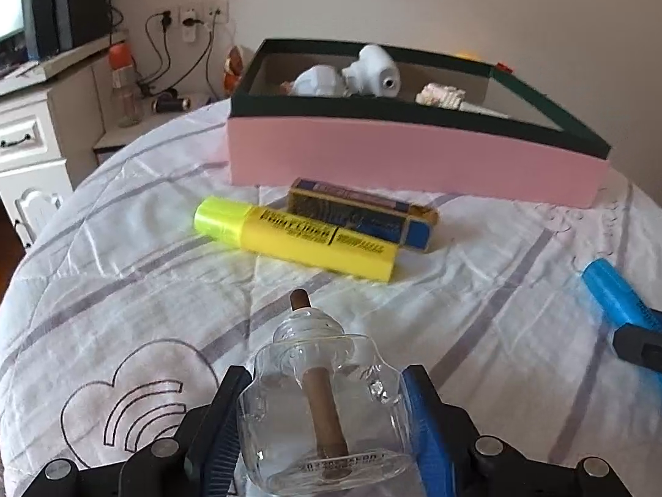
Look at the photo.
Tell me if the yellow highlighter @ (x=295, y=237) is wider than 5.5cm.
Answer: No.
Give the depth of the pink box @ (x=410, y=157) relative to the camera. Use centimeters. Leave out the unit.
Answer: 22.0
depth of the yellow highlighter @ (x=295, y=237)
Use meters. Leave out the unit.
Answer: 0.172
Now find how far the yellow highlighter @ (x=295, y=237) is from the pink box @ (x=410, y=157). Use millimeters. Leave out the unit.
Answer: 99
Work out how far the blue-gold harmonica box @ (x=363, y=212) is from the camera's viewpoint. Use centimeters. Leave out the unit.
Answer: 18.7
